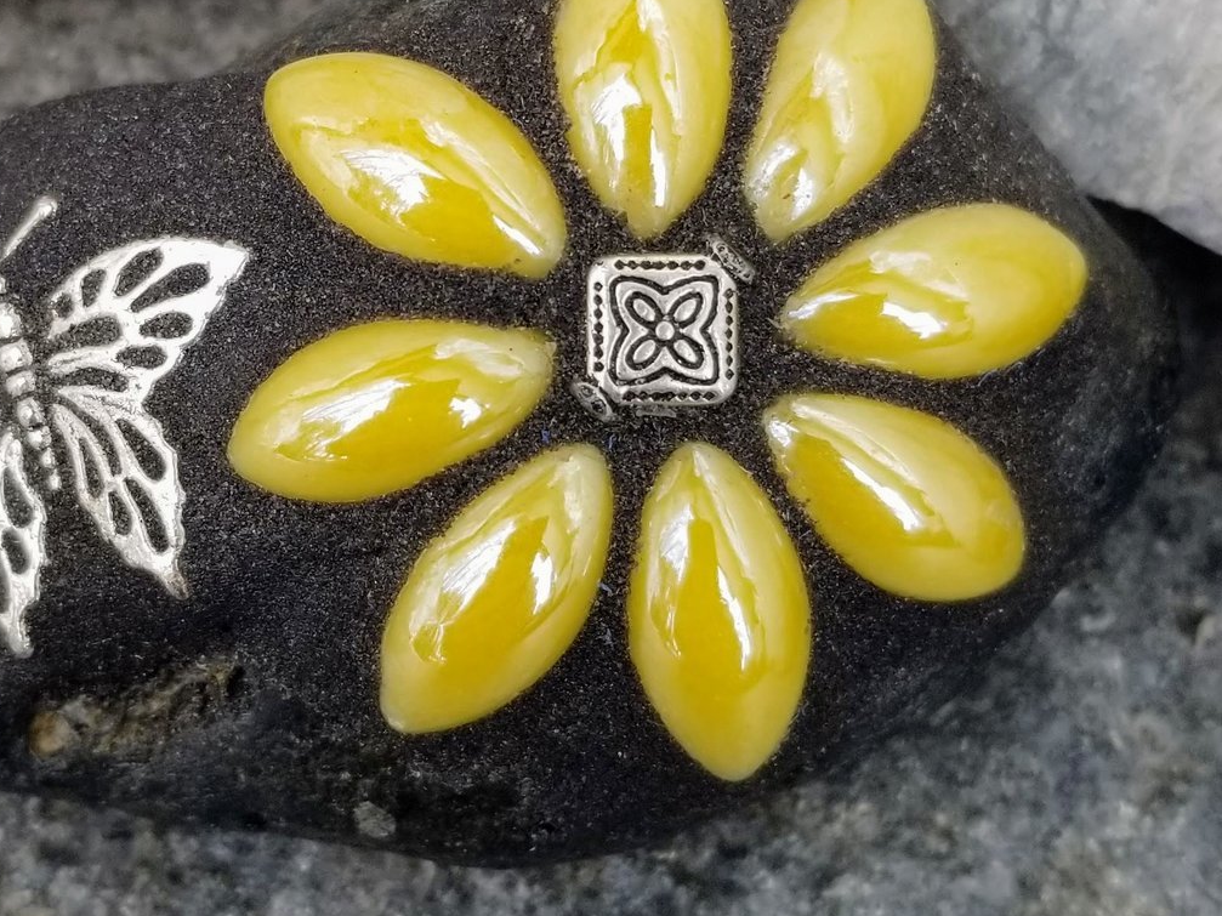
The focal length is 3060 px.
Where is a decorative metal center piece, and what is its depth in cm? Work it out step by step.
Position in the image: (660, 329)
Edges: (595, 263), (728, 397)
Apparent size = sqrt((728 - 595)^2 + (397 - 263)^2) = 189 px
Actual size ≈ 1.3 cm
Depth = focal length * actual size / apparent size = 3060 * 1.3 / 189 = 21.0 cm
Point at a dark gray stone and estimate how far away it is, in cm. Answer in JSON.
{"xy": [334, 574], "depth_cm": 20.7}
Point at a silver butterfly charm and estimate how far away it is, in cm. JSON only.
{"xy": [39, 413], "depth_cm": 21.0}
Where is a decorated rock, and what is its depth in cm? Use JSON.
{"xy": [450, 399], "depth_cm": 20.5}
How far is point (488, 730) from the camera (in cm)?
20.9
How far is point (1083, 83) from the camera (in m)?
0.23
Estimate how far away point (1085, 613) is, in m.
0.23
